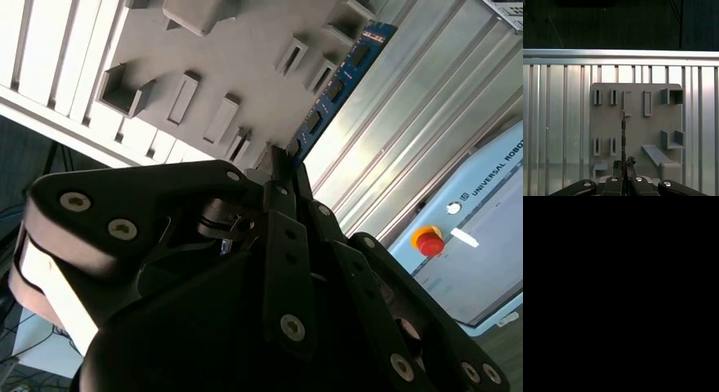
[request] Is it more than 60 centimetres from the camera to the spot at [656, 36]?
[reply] Yes.
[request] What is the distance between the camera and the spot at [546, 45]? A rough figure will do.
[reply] 118 centimetres.
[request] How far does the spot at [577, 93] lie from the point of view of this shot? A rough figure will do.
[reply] 37 centimetres.
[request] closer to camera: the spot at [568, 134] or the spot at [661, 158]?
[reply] The spot at [661, 158].
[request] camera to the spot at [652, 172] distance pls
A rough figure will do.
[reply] 37 centimetres.
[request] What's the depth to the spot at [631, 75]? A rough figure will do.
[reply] 38 centimetres.
